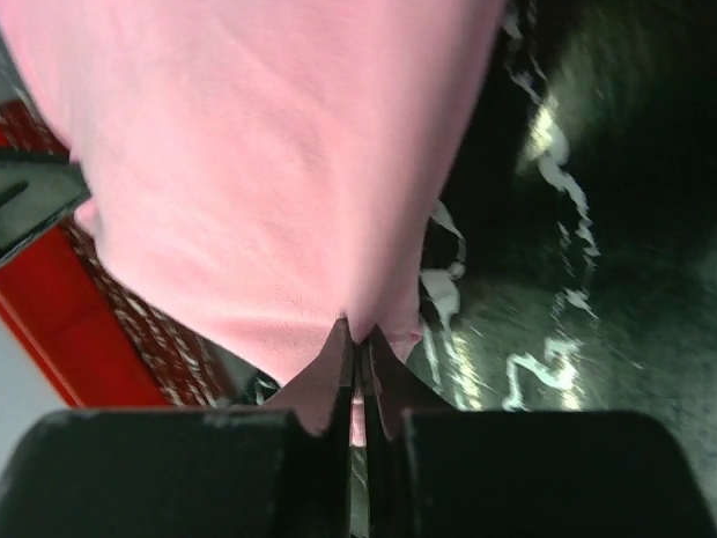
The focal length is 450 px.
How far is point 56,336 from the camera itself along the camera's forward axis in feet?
1.508

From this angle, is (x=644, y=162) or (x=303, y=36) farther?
(x=303, y=36)

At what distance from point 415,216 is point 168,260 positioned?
0.140 meters

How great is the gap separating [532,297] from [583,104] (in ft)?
0.185

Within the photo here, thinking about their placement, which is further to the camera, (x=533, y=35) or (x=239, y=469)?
(x=533, y=35)

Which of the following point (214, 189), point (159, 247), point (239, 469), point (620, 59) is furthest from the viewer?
point (159, 247)

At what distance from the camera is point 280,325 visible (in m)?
0.190

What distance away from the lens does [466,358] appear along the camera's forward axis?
6.50 inches

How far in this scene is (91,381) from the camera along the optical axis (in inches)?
19.40

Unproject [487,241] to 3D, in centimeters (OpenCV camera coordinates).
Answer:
(3.8, -0.8, 13.3)

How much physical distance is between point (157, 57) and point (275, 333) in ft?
0.387

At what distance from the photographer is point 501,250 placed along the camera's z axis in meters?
0.131

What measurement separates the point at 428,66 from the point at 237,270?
0.118 m

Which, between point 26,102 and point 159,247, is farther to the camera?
point 26,102

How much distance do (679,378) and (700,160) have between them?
0.059 meters

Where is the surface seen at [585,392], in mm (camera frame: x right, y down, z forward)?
(70, 38, 138)

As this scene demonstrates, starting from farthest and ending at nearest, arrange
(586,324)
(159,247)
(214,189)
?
1. (159,247)
2. (214,189)
3. (586,324)

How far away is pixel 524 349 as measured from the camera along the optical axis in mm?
145

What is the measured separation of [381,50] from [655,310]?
94 mm

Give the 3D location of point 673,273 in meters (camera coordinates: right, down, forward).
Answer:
(0.073, 0.001, 0.103)

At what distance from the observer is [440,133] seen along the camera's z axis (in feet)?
0.386

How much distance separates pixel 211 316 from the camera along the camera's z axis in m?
0.216

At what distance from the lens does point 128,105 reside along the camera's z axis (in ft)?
0.644
